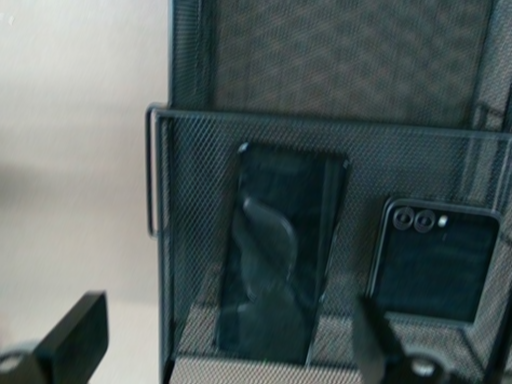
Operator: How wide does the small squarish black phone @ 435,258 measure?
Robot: 7.1 centimeters
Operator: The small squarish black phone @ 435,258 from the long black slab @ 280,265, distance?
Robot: 9.9 centimeters
